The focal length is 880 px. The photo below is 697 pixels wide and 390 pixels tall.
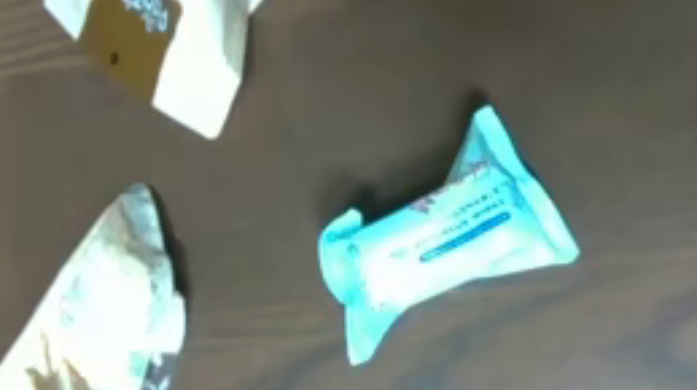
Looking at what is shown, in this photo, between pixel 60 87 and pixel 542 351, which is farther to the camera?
pixel 60 87

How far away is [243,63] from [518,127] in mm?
159

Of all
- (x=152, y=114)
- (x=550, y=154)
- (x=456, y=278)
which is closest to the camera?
(x=456, y=278)

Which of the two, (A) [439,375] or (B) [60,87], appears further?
(B) [60,87]

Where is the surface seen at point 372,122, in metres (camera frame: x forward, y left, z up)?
(0.481, -0.013, 0.040)

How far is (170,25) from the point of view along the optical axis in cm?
46.9

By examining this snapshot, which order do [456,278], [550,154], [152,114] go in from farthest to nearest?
[152,114] → [550,154] → [456,278]

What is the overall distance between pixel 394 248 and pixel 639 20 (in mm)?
182

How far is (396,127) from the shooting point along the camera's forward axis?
0.477 meters

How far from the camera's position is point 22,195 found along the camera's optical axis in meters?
0.512

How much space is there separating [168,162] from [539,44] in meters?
0.217

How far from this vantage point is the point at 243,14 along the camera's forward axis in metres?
0.490

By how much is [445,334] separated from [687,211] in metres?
0.136

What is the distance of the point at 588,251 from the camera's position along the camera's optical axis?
0.447m

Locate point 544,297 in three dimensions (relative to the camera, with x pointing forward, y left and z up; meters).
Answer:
(0.448, -0.099, -0.052)

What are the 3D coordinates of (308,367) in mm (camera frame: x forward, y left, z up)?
(463, 22, -90)

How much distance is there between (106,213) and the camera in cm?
47.3

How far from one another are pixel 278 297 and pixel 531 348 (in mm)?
134

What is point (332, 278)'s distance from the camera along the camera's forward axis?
0.432m

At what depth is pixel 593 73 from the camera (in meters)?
0.463

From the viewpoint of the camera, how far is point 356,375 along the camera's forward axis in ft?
1.503

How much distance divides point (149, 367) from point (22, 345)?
0.066m

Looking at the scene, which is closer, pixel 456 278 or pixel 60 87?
pixel 456 278
